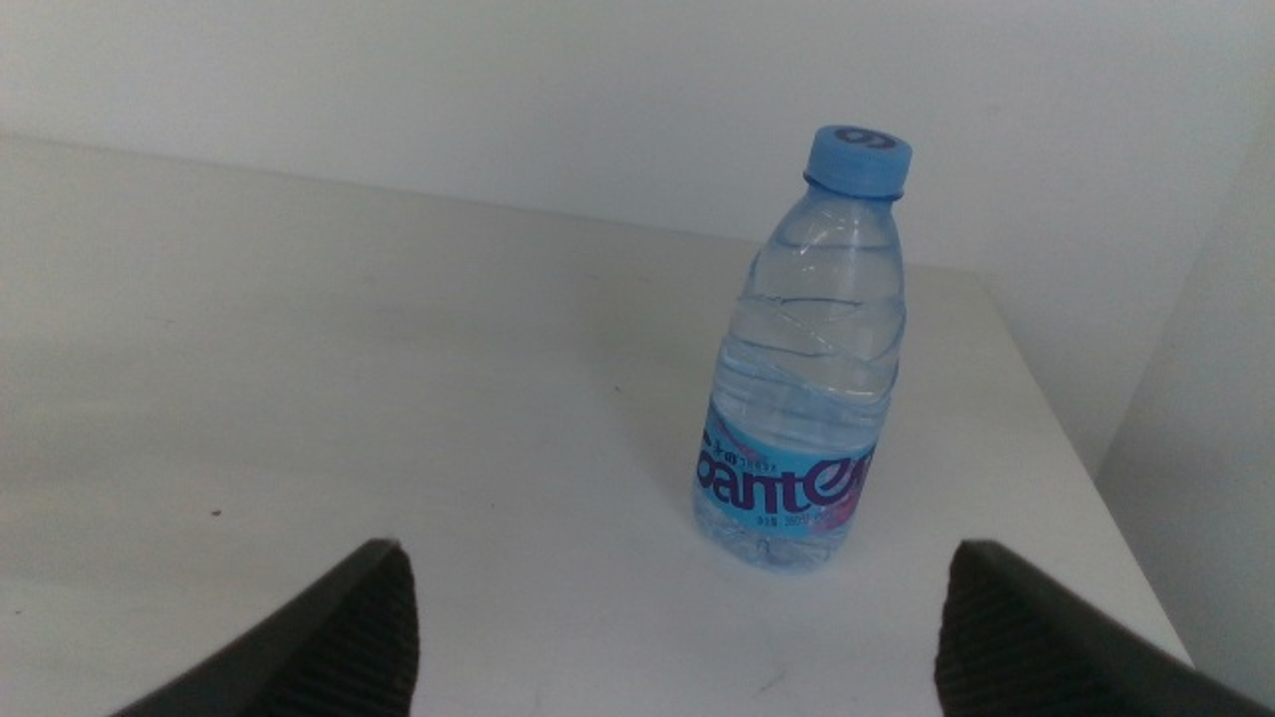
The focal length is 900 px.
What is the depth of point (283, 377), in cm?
42.2
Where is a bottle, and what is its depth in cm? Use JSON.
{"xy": [807, 357], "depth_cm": 30.0}
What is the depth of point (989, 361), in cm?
53.3
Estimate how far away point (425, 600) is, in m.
0.313
